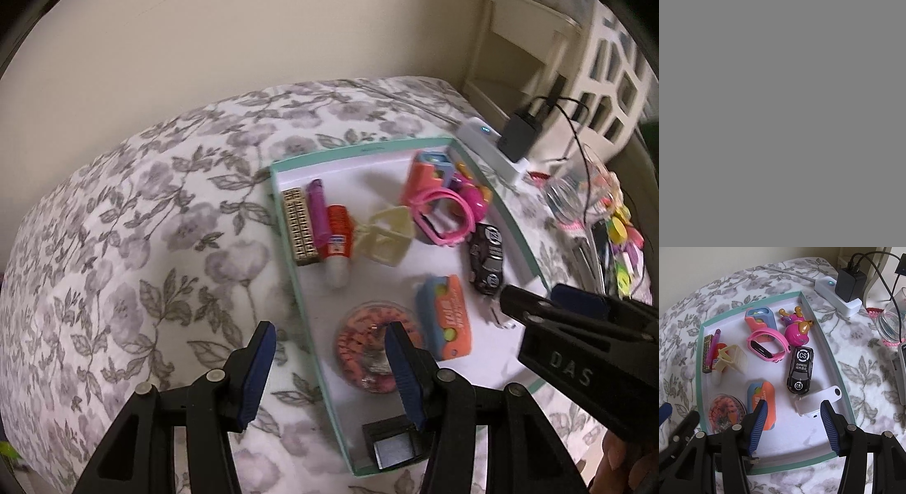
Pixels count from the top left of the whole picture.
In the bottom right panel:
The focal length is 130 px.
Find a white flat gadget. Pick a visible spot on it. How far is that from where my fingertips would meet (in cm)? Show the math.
Where the fingertips would meet: pixel (793, 404), depth ≈ 12.9 cm
White flat gadget: pixel (816, 401), depth ≈ 15.1 cm
Ahead = object depth − fingertip depth = 15.1 − 12.9 = 2.2 cm
Right of the fingertips ≈ 2.7 cm
Down from the fingertips ≈ 0.3 cm
Straight-line distance = √(ahead² + right² + down²) = √(2.2² + 2.7² + 0.3²) = 3.5 cm
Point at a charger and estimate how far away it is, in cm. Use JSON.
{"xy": [841, 291], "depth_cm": 21.2}
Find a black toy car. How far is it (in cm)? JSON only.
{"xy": [800, 370], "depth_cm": 18.0}
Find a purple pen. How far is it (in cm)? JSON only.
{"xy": [714, 344], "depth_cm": 21.0}
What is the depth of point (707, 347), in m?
0.216
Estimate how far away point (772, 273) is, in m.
0.311
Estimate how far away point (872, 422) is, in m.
0.174
